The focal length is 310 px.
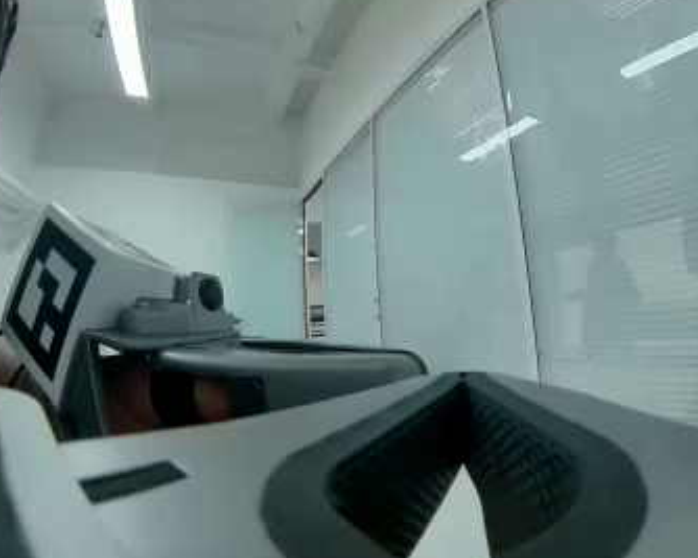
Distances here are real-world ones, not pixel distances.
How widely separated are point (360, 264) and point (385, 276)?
0.316 m

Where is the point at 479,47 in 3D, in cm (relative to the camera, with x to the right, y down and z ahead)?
(43.7, -87.7, 91.9)

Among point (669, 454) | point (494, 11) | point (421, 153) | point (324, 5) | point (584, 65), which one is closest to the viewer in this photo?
point (669, 454)

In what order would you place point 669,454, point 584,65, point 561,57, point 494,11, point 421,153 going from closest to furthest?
1. point 669,454
2. point 584,65
3. point 561,57
4. point 494,11
5. point 421,153

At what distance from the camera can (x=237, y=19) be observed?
2056 mm

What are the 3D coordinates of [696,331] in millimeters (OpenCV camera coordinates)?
(671, 156, 395)

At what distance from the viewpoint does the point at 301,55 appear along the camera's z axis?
7.859 ft

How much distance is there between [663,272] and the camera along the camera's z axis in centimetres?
45.5

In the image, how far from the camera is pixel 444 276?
1.190m

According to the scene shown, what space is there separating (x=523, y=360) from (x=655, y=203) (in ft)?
1.923

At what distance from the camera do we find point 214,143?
122.83 inches

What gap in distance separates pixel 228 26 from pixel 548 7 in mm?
2461

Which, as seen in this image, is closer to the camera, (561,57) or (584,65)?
(584,65)

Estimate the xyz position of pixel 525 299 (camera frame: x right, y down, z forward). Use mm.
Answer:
(500, 79, 831)

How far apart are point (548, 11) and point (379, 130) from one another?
1152mm

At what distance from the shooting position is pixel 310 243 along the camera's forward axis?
10.536 feet

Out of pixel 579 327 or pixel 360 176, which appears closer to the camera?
pixel 579 327

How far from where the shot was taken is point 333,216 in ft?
7.811

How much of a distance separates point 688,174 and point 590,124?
296 millimetres

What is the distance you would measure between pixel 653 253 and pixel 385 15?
2.109 m

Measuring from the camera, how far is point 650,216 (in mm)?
464

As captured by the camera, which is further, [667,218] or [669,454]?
[667,218]

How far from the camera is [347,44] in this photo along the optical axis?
2.262 m
